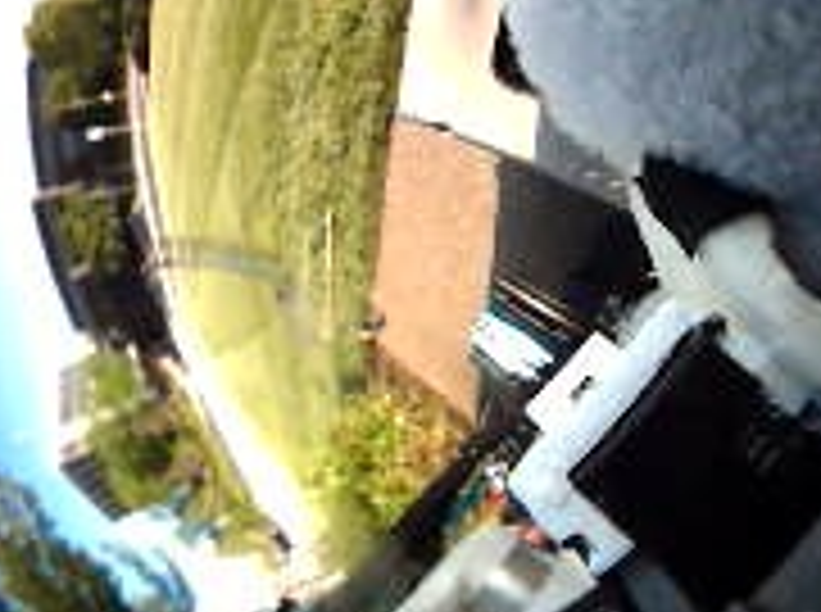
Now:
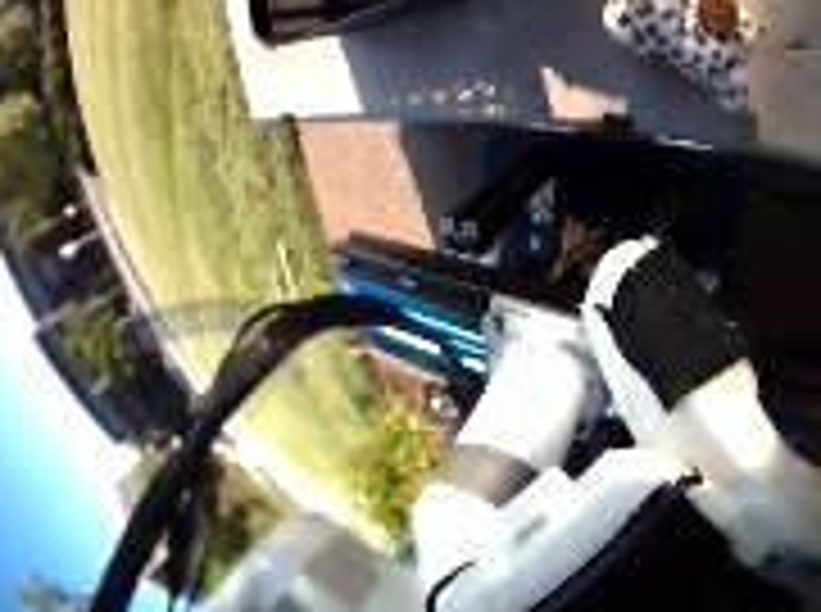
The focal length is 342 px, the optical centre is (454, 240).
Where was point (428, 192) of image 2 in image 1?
[508, 221]
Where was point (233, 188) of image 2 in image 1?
[298, 141]
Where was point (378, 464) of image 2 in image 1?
[353, 447]
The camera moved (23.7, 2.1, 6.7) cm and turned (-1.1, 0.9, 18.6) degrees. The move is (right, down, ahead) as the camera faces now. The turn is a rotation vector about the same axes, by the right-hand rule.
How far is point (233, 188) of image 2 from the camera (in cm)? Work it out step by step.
In image 1: (298, 141)
Lens distortion: too large to triangulate
Estimated depth ~ 205.6 cm
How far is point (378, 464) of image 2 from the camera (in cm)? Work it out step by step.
In image 1: (353, 447)
Lens distortion: too large to triangulate
Estimated depth ~ 172.9 cm
